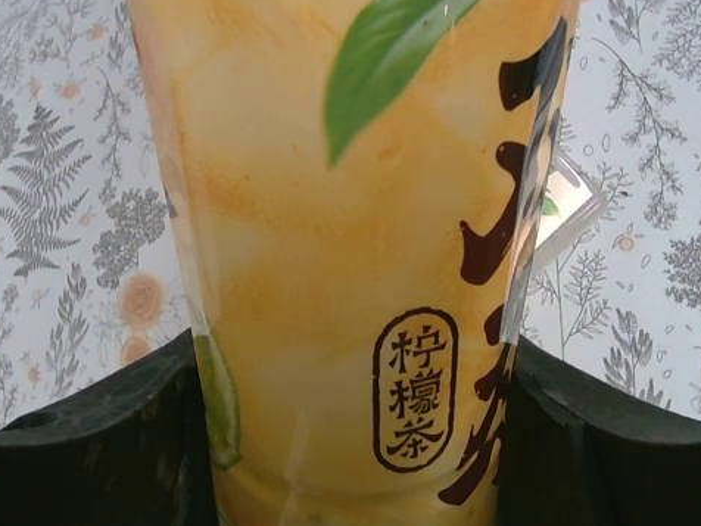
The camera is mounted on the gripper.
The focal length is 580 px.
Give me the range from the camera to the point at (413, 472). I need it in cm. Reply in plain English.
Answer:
8.6 centimetres, roughly.
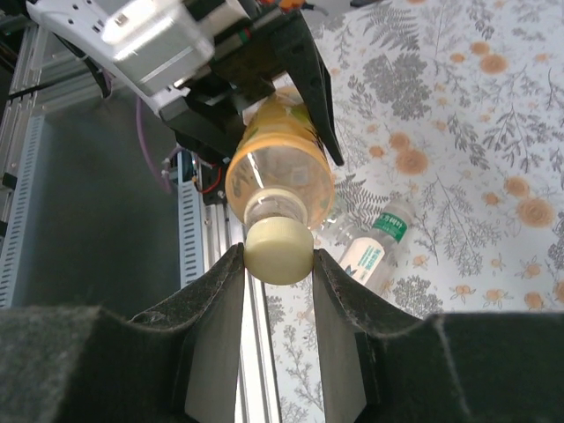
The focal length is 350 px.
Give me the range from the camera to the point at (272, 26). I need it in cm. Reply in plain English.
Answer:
19.2 centimetres, roughly.
